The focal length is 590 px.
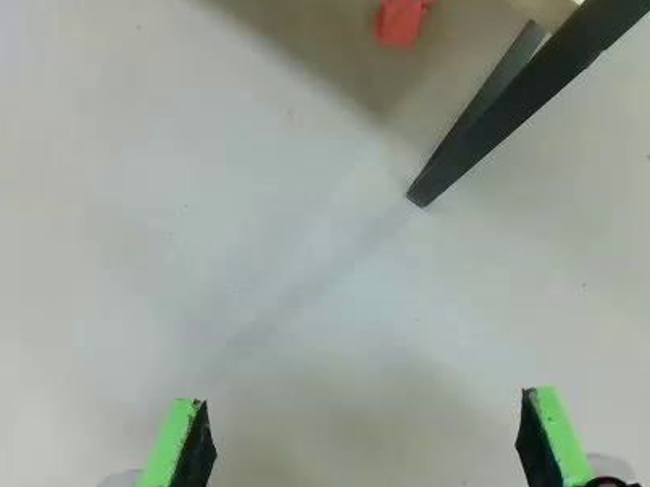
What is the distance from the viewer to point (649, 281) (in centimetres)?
25.8

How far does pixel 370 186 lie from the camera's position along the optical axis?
10.35 inches

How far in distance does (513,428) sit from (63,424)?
204mm

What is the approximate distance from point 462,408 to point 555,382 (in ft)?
0.151

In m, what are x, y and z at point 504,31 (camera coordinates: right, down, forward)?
(0.091, -0.107, 0.277)

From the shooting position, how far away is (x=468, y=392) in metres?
0.249

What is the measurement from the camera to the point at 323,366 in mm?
250

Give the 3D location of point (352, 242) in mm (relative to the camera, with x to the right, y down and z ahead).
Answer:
(12, 0, 259)

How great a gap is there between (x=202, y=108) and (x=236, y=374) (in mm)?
123

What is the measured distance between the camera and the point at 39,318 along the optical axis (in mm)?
251

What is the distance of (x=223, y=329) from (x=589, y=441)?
6.95 inches

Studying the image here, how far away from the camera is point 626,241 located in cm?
26.1

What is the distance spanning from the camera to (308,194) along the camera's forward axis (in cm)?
26.2

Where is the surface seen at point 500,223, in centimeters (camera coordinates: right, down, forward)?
(8.0, -0.9, 26.1)

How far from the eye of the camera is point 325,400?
248mm

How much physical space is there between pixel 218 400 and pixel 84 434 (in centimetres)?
6.5

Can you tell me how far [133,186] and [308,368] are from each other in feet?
0.377

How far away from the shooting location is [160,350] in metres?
0.250
